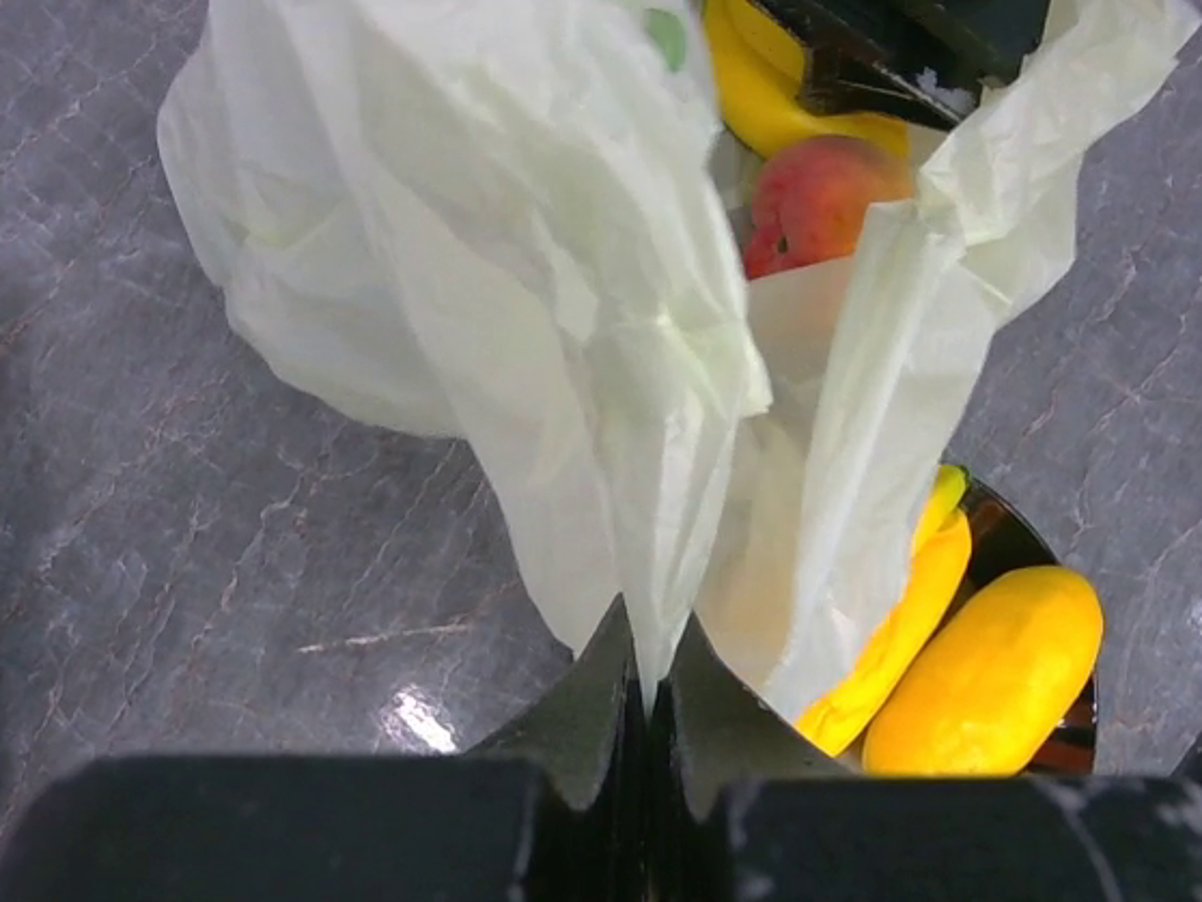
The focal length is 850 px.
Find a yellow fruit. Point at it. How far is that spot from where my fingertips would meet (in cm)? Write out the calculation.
Where the fingertips would meet: pixel (651, 608), depth ≈ 14.9 cm
Yellow fruit: pixel (989, 687), depth ≈ 31.2 cm
Forward = object depth - fingertip depth = 31.2 - 14.9 = 16.3 cm
Right of the fingertips ≈ 12.4 cm
Down from the fingertips ≈ 5.0 cm
Total distance = sqrt(forward^2 + right^2 + down^2) = sqrt(16.3^2 + 12.4^2 + 5.0^2) = 21.1 cm
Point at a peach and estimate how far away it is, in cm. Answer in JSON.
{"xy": [817, 186], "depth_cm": 31.1}
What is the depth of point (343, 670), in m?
0.331
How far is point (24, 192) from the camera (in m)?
0.317
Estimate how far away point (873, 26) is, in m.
0.240
